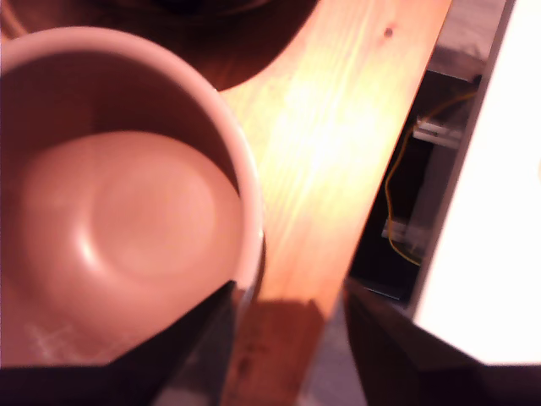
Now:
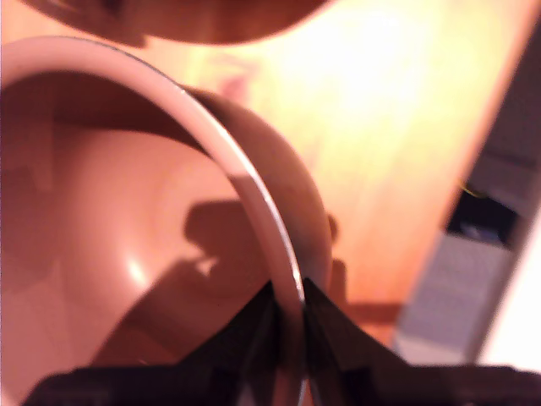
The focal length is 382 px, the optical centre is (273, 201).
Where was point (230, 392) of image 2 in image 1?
on the gripper
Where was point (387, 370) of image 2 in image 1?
on the gripper
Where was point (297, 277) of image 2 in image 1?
moved
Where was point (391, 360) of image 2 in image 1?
on the gripper
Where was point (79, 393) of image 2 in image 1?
on the gripper
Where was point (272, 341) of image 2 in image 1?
on the gripper
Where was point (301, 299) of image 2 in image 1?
on the gripper
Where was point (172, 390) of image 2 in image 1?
on the gripper
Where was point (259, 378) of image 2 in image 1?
on the gripper
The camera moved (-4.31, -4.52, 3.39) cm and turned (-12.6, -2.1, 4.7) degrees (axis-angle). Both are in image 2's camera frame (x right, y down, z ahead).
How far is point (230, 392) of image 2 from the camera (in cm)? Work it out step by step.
Same point in image 1: it moves with the camera, so can't triangulate
Depth by eye ≈ 6.7 cm
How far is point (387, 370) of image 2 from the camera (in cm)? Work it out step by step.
Same point in image 1: it moves with the camera, so can't triangulate
Depth by eye ≈ 5.7 cm
